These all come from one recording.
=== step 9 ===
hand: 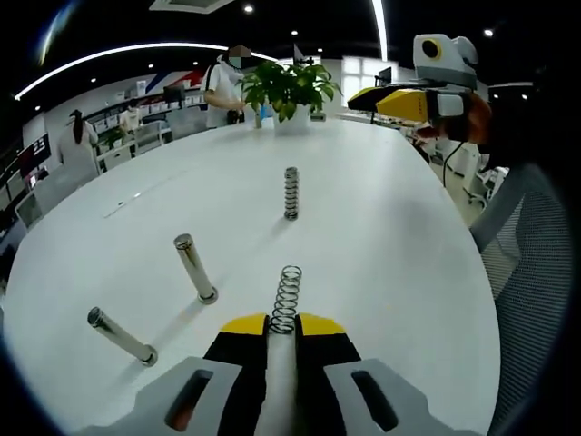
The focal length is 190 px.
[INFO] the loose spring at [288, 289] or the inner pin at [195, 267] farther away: loose spring
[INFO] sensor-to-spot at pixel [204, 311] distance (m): 0.124
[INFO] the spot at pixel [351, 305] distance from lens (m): 0.127
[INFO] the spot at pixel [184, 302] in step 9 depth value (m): 0.127
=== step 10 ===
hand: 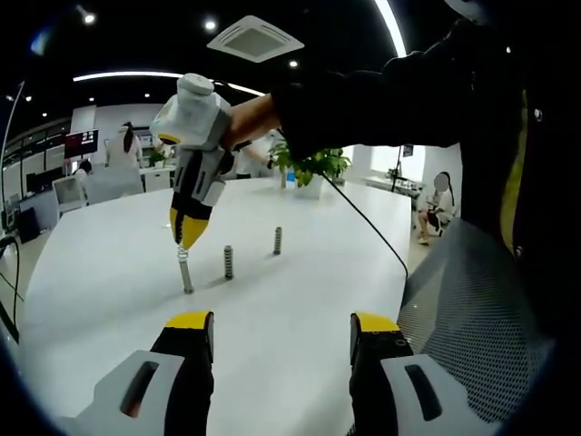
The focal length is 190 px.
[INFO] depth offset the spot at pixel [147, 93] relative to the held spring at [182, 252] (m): 2.907
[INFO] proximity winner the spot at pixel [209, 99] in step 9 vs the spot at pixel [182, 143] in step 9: spot at pixel [182, 143] in step 9
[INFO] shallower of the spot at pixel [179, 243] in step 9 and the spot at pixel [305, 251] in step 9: spot at pixel [179, 243] in step 9
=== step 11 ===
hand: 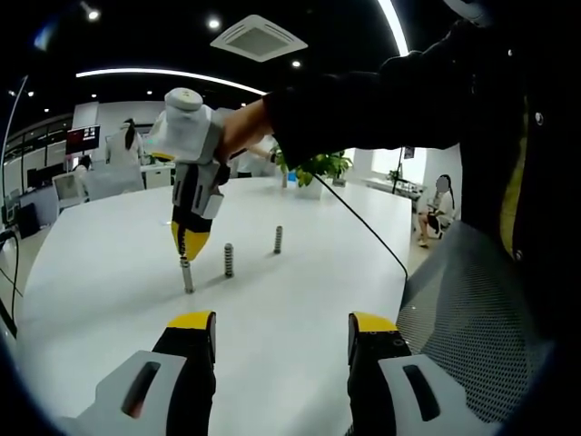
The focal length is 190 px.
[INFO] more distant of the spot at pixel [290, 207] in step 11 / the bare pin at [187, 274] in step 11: spot at pixel [290, 207] in step 11
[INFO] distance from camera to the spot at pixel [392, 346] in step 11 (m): 0.067
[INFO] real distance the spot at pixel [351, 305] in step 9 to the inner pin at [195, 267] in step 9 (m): 0.112
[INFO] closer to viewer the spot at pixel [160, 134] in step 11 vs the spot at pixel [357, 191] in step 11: spot at pixel [160, 134] in step 11
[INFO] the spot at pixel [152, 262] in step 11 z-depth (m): 0.300
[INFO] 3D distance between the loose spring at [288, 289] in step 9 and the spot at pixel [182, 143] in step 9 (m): 0.914
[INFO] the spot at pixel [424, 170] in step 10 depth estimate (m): 3.930
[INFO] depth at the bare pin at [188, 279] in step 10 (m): 0.249
